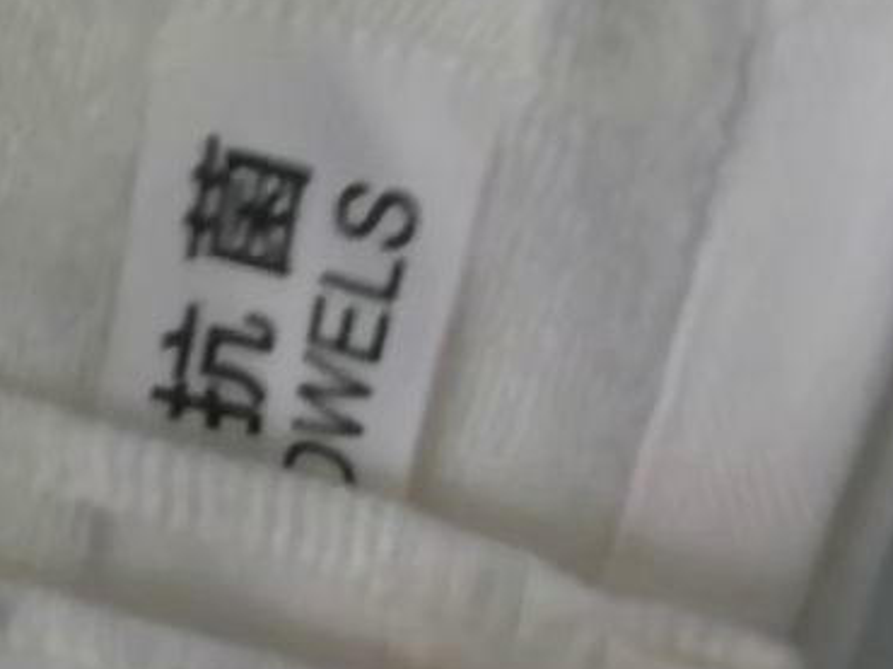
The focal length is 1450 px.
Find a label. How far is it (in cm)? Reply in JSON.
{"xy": [298, 286], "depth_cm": 12.8}
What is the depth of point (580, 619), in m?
0.126
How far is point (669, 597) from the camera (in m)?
0.133
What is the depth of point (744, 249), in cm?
12.5
